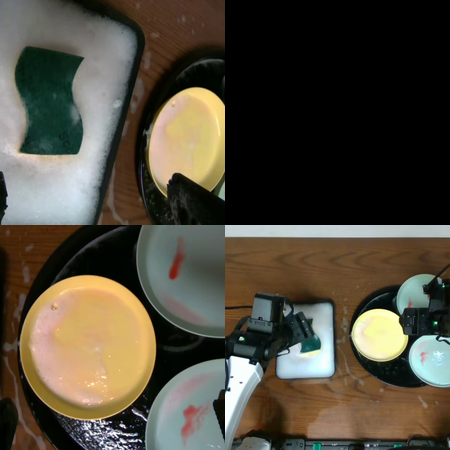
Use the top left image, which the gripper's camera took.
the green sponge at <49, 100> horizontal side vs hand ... Left.
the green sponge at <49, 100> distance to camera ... 223mm.
